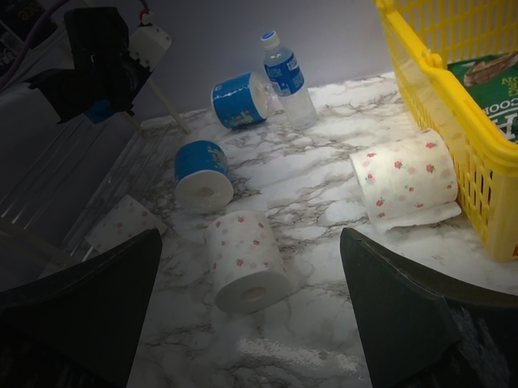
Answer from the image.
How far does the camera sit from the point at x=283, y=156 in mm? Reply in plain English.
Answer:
The point at x=283, y=156 appears at a camera distance of 675 millimeters.
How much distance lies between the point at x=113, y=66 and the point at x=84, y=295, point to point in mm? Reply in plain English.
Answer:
A string stretched from the point at x=113, y=66 to the point at x=84, y=295 would measure 464 millimeters.
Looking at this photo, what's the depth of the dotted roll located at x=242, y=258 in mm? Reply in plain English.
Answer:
The camera sees the dotted roll located at x=242, y=258 at a depth of 426 millimeters.
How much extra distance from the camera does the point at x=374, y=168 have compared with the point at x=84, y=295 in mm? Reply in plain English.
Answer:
From the camera, the point at x=374, y=168 is more distant than the point at x=84, y=295 by 339 millimeters.
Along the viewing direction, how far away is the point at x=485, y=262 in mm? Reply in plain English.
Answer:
The picture puts the point at x=485, y=262 at a depth of 397 millimeters.
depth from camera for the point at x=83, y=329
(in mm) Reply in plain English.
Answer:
The camera is separated from the point at x=83, y=329 by 86 millimeters.
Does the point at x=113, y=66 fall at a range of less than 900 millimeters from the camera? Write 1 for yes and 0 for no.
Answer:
1
